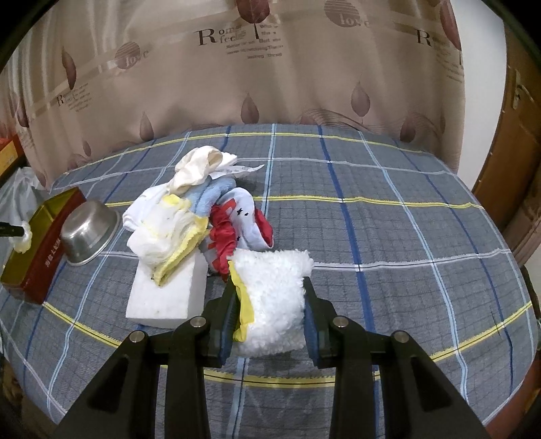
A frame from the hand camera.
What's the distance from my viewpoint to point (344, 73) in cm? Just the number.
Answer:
35
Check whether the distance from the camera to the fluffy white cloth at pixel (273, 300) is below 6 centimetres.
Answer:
no
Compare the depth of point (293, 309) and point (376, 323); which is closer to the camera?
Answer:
point (293, 309)
